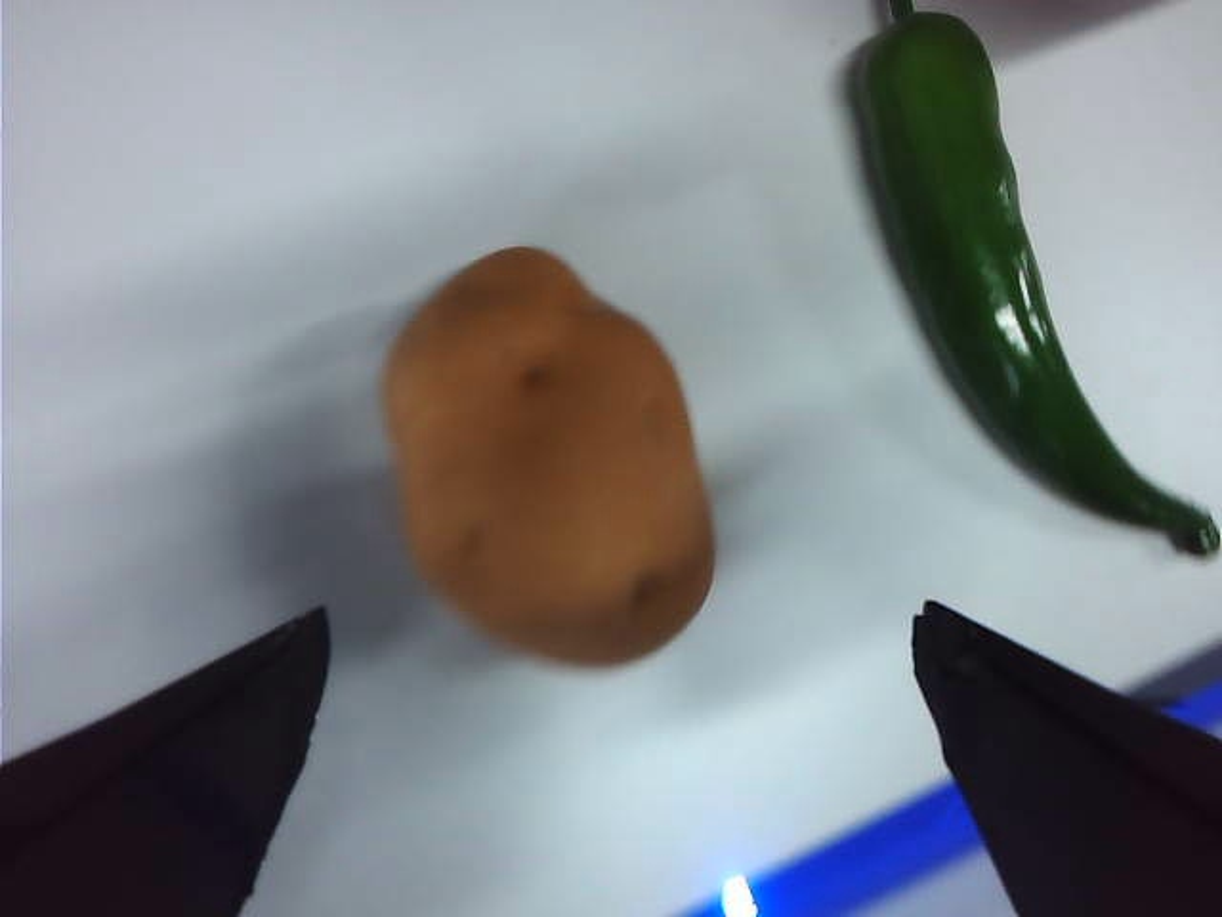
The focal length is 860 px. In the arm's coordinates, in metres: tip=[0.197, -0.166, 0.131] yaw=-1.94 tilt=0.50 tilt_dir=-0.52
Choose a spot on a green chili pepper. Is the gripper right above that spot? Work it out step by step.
Green chili pepper: at (927, 90)
Where the gripper would land: (611, 643)
Gap right in the picture ≈ 0.081 m
Gap up in the picture ≈ 0.134 m
Picture right, in the arm's axes = (cos(yaw), sin(yaw)) = (cos(-1.94), sin(-1.94)) = (-0.361, -0.933)
Picture up, in the arm's axes = (-sin(yaw), cos(yaw)) = (0.933, -0.361)
Move = gap right × picture right + gap up × picture up = 0.081 × (-0.361, -0.933) + 0.134 × (0.933, -0.361) = (0.096, -0.124) m
Target = tip + move = (0.197, -0.166) + (0.096, -0.124) = (0.293, -0.290) m
Distance to move = √(0.096² + (-0.124)²) = 0.157 m
Lined up (within 0.02 m)? 0.157 ≥ 0.02, so no
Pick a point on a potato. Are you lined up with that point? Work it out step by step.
Potato: at (558, 514)
Where the gripper would land: (611, 643)
Gap right in the picture ≈ -0.011 m
Gap up in the picture ≈ 0.025 m
Picture right, in the arm's axes = (cos(yaw), sin(yaw)) = (cos(-1.94), sin(-1.94)) = (-0.361, -0.933)
Picture up, in the arm's axes = (-sin(yaw), cos(yaw)) = (0.933, -0.361)
Move = gap right × picture right + gap up × picture up = -0.011 × (-0.361, -0.933) + 0.025 × (0.933, -0.361) = (0.027, 0.001) m
Target = tip + move = (0.197, -0.166) + (0.027, 0.001) = (0.224, -0.165) m
Distance to move = √(0.027² + 0.001²) = 0.027 m
Lined up (within 0.02 m)? 0.027 ≥ 0.02, so no
